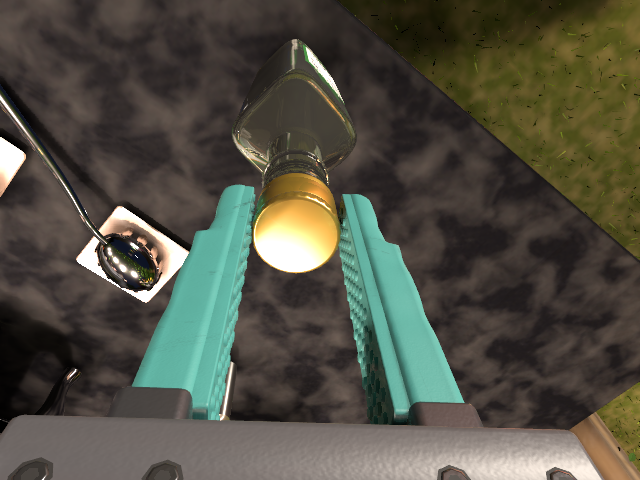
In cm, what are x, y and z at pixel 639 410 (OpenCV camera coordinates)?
(140.4, 74.9, 190.3)

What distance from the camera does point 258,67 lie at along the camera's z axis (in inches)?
16.51

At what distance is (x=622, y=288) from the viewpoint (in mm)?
579

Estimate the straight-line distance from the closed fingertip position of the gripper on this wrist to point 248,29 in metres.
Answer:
0.304

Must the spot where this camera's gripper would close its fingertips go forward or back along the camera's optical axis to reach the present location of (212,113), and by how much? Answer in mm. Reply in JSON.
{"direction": "forward", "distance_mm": 271}

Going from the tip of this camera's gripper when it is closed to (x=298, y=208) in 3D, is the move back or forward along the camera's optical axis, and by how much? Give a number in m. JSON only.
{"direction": "back", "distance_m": 0.021}

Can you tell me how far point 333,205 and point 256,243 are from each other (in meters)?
0.031

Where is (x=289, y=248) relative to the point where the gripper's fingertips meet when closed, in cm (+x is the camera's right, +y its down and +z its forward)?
(-0.2, 1.5, -1.4)

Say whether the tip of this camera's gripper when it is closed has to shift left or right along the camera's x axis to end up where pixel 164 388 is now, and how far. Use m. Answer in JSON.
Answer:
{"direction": "left", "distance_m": 0.017}

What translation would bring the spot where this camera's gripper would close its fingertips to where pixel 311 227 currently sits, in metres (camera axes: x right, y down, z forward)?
(0.006, 0.007, -0.017)

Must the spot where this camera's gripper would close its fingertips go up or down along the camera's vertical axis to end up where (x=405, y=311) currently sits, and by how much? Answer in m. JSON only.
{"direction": "down", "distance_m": 0.029}

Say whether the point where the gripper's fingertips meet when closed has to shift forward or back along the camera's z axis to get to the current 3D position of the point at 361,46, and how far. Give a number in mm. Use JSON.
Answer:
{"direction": "forward", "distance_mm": 248}

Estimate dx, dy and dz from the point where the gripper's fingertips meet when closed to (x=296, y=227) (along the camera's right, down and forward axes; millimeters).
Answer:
(1, 7, -18)

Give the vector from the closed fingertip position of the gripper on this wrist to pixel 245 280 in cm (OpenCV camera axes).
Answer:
(-8.4, 6.2, 37.3)

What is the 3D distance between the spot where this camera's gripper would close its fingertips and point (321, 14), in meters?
0.304

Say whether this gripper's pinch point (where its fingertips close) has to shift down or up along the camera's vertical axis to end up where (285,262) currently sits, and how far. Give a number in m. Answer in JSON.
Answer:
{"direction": "down", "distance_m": 0.020}

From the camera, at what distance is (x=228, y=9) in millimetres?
394

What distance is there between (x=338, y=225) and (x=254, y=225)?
0.029 m

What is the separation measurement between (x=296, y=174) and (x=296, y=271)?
0.036 meters

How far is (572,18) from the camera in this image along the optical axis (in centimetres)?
111.1
